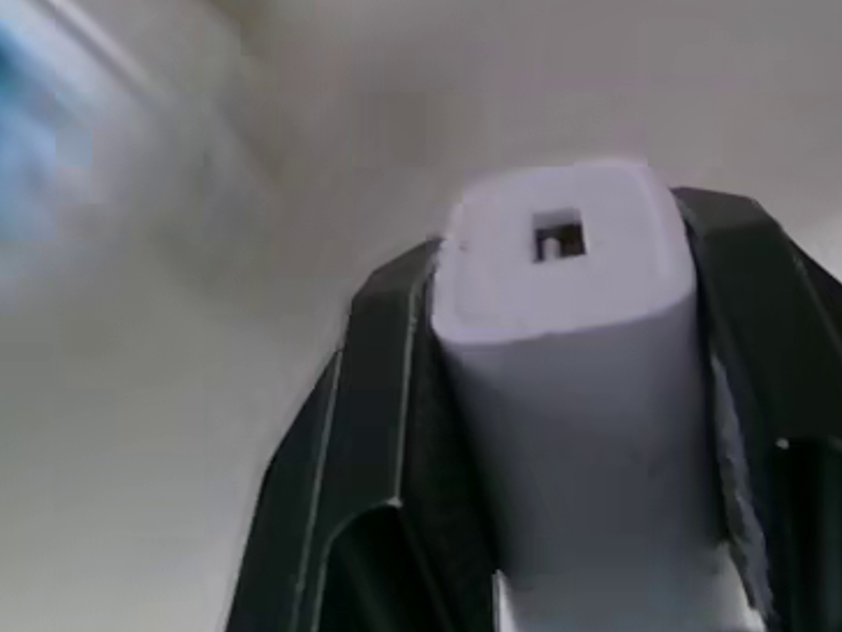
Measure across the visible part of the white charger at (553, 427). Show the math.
Physical size ≈ 2.0 cm
Edges: (469, 440), (709, 405)
Size in pixels = √((709 - 469)² + (440 - 405)²) = 243 px
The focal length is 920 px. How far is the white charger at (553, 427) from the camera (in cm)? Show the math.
Depth = focal length × physical size / size in pixels = 920 × 2.0 / 243 = 7.6 cm
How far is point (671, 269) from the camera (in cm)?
7.3
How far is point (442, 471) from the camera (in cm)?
6.8
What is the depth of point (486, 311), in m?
0.073
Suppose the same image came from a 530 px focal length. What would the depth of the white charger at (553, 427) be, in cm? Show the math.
Depth = focal length × physical size / size in pixels = 530 × 2.0 / 243 = 4.4 cm
